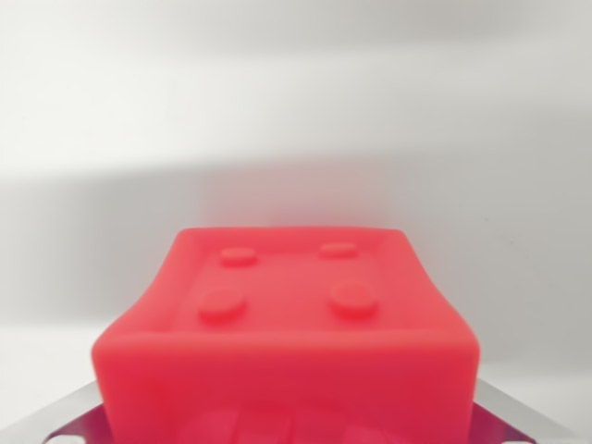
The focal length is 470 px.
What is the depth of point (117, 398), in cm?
7.2
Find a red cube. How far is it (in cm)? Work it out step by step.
Pixel: (311, 335)
Endpoints: (103, 335), (473, 335)
Span in pixels = 473 - 103 = 370 px
Physical span ≈ 5.5 cm
Depth = focal length · physical span / span in pixels = 470 · 5.5 / 370 = 7.0 cm
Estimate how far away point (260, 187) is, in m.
0.123
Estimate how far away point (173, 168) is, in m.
0.121
